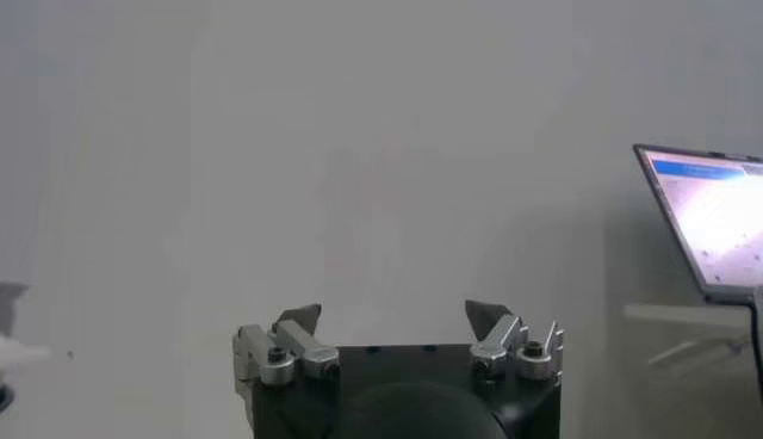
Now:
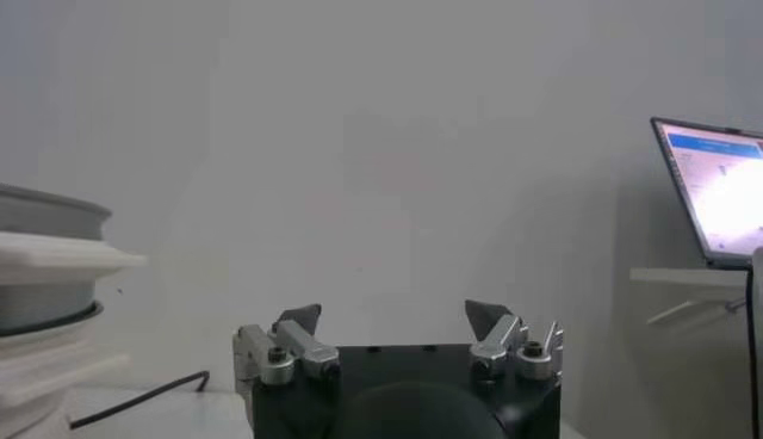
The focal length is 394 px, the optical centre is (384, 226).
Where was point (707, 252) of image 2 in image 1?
[703, 285]
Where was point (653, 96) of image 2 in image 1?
[634, 122]
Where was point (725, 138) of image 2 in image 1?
[710, 163]
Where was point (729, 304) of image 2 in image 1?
[732, 343]
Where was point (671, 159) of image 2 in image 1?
[658, 186]
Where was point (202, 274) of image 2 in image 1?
[163, 331]
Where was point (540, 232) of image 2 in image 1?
[527, 267]
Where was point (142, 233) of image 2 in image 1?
[97, 288]
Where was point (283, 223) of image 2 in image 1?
[251, 271]
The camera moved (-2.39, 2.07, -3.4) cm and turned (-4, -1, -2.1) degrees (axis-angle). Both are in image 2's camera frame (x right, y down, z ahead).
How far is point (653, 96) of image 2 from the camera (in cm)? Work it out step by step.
Match in image 1: (634, 122)
Lens distortion: small
With the camera's turn undone = (634, 122) rotated by (4, 1, 2.1) degrees = (653, 100)
Disparity in y = 100 - 96 = 4 px, too small to triangulate
Depth by eye ~ 66.6 cm
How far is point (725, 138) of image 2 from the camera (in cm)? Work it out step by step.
Match in image 1: (710, 163)
Lens distortion: small
With the camera's turn undone = (710, 163) rotated by (4, 1, 2.1) degrees = (729, 146)
Disparity in y = 146 - 138 = 8 px, too small to triangulate
Depth by eye ~ 61.6 cm
